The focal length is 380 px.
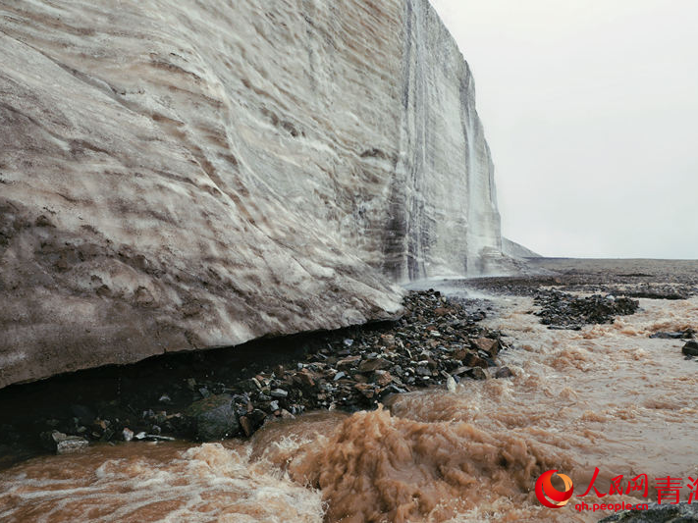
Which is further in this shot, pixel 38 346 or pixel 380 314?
pixel 380 314

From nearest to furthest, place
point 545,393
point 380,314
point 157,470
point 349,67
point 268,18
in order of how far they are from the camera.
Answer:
point 157,470
point 545,393
point 380,314
point 268,18
point 349,67

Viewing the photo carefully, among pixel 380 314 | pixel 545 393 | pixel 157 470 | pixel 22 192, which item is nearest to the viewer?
pixel 157 470

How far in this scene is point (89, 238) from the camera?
12.5ft

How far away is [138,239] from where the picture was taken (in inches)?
165

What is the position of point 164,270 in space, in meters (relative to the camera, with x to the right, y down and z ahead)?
(-2.08, 0.10, 4.24)

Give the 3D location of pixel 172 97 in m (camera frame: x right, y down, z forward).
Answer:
(-2.77, -2.56, 5.91)

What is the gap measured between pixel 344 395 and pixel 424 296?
7526mm

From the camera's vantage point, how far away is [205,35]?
7.80 metres

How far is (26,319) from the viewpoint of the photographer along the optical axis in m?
3.10

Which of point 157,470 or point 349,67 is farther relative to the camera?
point 349,67

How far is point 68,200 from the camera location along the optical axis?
12.6ft

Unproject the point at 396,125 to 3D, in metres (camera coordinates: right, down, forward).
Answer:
(2.05, -5.99, 17.00)

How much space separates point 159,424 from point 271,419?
1.08 meters

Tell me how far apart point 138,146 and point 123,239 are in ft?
4.87

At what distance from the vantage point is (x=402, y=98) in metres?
18.0

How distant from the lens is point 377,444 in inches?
119

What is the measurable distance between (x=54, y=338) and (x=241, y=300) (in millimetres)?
2013

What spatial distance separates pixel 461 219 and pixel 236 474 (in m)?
28.4

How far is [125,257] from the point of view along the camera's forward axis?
3.97 metres

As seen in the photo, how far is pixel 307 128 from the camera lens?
453 inches

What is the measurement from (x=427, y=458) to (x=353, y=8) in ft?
56.2

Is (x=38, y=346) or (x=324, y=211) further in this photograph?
(x=324, y=211)
